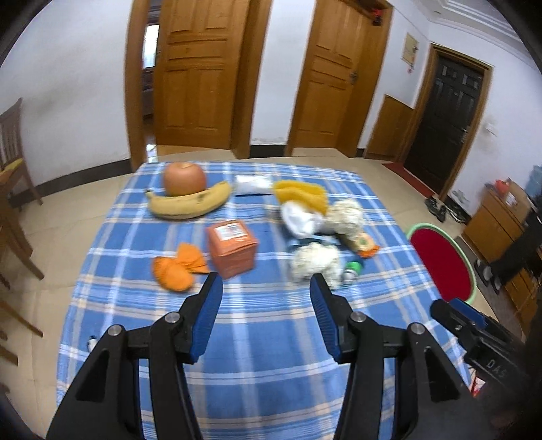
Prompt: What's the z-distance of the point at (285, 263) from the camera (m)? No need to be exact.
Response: Approximately 0.27 m.

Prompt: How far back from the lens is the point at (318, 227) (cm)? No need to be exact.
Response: Somewhere near 29 cm.

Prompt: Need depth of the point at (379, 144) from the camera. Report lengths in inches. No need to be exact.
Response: Depth: 89 in.

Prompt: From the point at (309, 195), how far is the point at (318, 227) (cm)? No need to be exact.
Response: Roughly 5 cm in a straight line.

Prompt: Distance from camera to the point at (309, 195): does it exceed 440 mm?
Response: no

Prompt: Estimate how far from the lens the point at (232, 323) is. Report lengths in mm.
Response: Looks like 196 mm.

